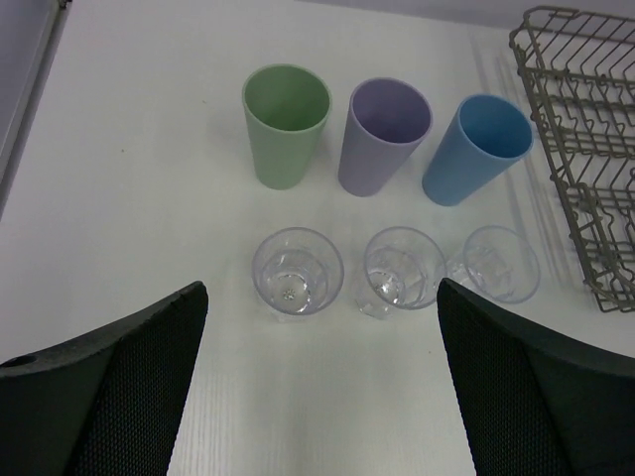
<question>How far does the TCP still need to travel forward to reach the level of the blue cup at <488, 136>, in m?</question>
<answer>0.306 metres or so.</answer>
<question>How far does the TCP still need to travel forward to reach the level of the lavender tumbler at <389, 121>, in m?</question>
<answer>0.311 metres or so.</answer>
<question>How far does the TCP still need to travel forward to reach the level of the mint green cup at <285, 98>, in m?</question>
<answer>0.307 metres or so.</answer>
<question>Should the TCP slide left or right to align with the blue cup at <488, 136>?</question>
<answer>I'd say right.</answer>
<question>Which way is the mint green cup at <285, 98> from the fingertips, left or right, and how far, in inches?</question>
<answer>1.5 inches to the left, roughly.</answer>
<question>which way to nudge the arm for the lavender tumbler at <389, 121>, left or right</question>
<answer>Looks like right.</answer>
